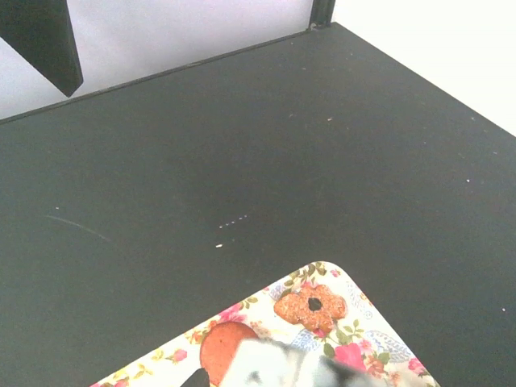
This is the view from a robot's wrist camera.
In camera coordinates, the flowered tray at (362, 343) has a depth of 27.0 cm.
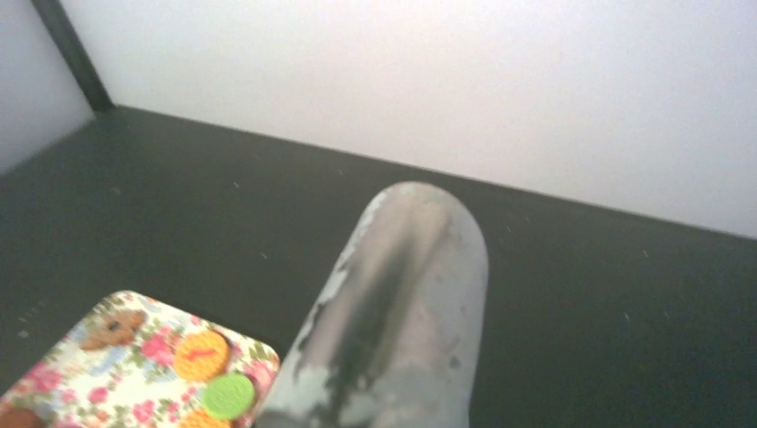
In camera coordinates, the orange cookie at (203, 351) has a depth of 36.5 cm.
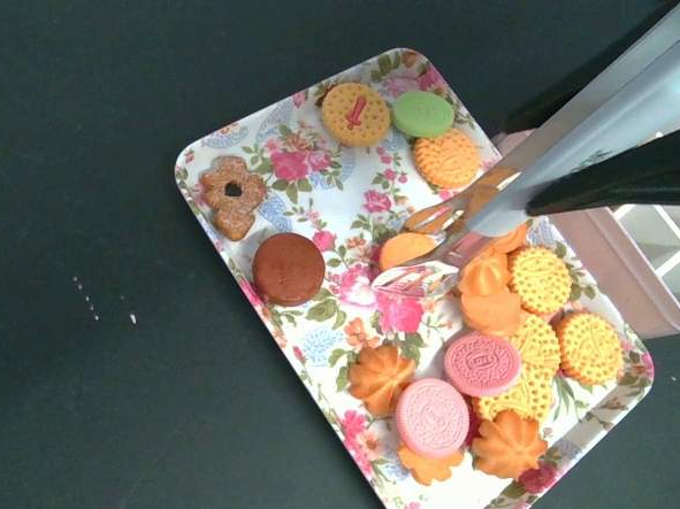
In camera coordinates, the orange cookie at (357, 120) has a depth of 34.0 cm.
